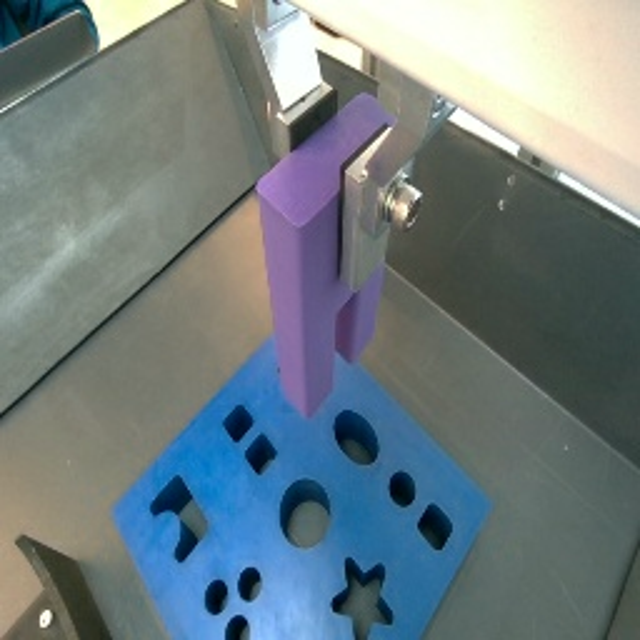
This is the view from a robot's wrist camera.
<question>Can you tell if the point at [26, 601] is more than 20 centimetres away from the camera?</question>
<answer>Yes</answer>
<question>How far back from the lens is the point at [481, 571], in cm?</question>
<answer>33.8 centimetres</answer>
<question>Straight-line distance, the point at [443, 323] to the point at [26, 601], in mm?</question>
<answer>464 millimetres</answer>
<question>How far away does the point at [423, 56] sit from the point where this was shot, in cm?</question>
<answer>7.1 centimetres</answer>
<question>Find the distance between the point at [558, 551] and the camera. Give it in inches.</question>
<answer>13.4 inches</answer>
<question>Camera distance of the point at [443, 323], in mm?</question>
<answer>453 millimetres</answer>
